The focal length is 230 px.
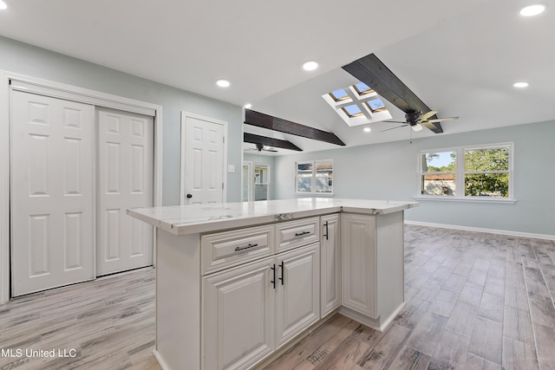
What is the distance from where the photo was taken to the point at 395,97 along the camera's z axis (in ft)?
12.0

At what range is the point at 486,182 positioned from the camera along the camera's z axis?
516 centimetres

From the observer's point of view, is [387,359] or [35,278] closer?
[387,359]

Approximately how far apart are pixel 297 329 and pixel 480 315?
1.56 m

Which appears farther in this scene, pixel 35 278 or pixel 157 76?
pixel 157 76

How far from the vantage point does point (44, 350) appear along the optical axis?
144cm

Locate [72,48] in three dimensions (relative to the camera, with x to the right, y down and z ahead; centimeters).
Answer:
(-192, -127, 216)

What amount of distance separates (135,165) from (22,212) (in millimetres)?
1020

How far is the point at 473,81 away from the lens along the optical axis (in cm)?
356

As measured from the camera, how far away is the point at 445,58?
3.12m

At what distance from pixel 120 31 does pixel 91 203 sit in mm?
1679

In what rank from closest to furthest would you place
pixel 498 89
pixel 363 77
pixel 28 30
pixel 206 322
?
pixel 206 322, pixel 28 30, pixel 363 77, pixel 498 89

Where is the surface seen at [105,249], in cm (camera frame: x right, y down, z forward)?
(-190, 71, 254)

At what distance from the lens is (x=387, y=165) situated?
6.55m

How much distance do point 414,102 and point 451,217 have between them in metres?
3.23

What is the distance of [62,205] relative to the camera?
228 cm

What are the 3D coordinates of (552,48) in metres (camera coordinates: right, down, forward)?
(3.03, -1.51, 2.55)

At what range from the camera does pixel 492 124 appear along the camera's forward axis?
15.8ft

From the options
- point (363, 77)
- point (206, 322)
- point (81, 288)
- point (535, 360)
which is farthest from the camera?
point (363, 77)

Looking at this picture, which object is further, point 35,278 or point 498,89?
point 498,89

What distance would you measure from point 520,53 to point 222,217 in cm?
391

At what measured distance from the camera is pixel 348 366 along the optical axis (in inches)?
52.7

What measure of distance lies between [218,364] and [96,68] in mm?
2964
